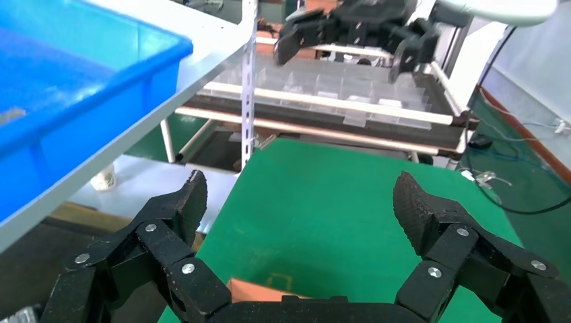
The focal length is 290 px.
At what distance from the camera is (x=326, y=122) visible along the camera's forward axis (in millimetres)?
977

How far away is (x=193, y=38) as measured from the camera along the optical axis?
1.825 feet

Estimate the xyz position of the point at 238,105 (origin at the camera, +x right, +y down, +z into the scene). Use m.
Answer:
(-0.169, -0.213, 1.044)

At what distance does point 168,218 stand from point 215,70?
0.372 metres

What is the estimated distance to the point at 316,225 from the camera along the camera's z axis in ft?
1.933

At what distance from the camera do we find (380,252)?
55.2 centimetres

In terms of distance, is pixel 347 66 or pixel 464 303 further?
pixel 347 66

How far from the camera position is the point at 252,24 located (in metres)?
0.544

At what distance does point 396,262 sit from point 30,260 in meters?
0.670

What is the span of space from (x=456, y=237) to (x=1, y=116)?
1.154 ft

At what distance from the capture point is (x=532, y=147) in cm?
266.9

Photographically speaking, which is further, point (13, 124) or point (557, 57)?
point (557, 57)

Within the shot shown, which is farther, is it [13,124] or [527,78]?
[527,78]

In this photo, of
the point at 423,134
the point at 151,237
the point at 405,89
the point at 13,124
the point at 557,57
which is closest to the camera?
the point at 151,237

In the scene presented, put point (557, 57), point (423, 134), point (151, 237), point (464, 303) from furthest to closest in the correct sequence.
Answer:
point (557, 57), point (423, 134), point (464, 303), point (151, 237)

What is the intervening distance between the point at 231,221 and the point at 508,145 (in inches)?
120.86

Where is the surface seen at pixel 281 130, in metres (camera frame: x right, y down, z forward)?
(-0.015, -0.123, 1.033)

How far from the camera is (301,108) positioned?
39.77 inches

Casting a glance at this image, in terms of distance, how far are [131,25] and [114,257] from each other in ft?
1.053

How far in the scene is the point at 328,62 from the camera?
1320mm

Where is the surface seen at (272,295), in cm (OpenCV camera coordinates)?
(-2.0, 18.4, 41.3)

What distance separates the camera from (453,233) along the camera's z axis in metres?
0.104

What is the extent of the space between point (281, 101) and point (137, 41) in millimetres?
705
